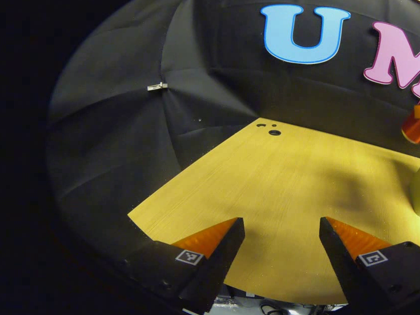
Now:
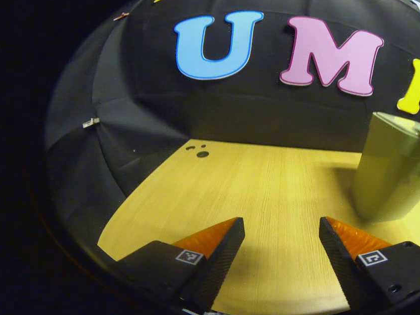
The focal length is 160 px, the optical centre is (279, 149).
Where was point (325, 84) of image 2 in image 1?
[401, 86]
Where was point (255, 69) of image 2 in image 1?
[341, 62]
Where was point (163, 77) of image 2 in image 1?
[244, 54]
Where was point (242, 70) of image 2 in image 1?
[330, 60]
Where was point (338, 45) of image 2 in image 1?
[415, 54]
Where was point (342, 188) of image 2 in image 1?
[402, 184]
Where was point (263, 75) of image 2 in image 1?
[348, 68]
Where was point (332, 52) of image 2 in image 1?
[410, 59]
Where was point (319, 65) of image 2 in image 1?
[398, 68]
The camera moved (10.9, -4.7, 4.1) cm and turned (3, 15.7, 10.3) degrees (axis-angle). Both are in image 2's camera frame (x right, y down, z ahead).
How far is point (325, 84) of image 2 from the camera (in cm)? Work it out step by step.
Match in image 1: (401, 86)
Lens distortion: too large to triangulate
Depth by eye: about 50.2 cm
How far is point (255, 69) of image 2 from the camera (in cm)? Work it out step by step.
Match in image 1: (341, 62)
Lens distortion: too large to triangulate
Depth by eye: about 49.1 cm
